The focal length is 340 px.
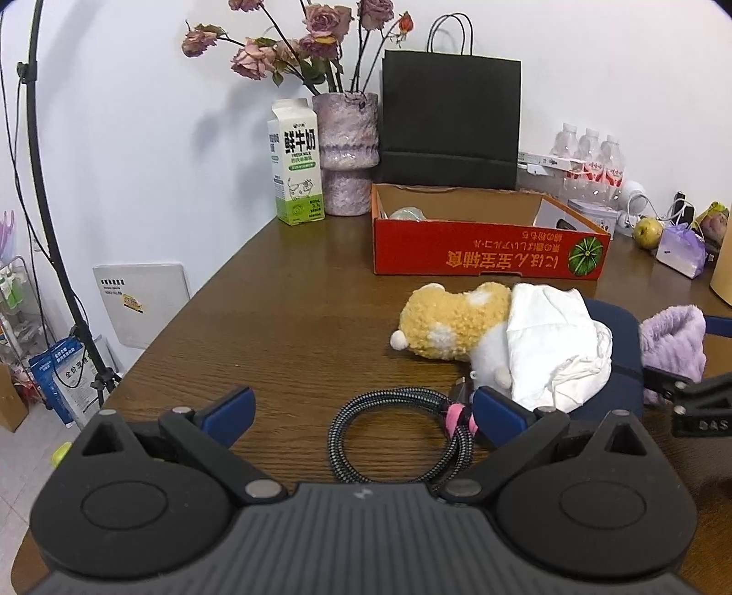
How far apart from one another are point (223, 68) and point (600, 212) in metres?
0.88

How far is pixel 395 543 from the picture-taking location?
0.04m

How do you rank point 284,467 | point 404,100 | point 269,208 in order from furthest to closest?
point 269,208 > point 404,100 > point 284,467

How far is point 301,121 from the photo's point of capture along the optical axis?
0.53 m

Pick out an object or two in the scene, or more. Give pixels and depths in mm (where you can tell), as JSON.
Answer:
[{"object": "coiled black cable", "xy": [394, 440]}, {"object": "black paper bag", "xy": [451, 119], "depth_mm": 536}, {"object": "milk carton", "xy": [298, 160], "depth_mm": 557}, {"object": "red cardboard box", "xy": [485, 247], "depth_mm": 391}, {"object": "yellow plush toy", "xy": [453, 321], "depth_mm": 250}]

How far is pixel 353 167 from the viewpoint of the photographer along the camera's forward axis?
1.930 ft

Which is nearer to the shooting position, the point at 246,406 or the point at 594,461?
the point at 594,461

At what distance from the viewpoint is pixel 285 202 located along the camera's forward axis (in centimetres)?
58.5

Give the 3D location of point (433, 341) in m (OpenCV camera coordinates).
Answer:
(0.053, 0.028, 0.256)

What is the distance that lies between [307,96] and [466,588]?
0.78m

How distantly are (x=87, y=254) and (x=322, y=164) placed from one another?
941 millimetres

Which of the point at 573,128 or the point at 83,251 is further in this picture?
the point at 83,251

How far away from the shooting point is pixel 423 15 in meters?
0.51

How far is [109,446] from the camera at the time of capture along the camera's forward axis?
0.234 feet

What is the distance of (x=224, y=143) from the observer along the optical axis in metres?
0.70

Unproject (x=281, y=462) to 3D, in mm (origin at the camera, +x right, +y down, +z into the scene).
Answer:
(-52, 100, 196)

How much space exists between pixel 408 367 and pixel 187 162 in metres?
0.78

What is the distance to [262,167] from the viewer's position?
0.72 meters
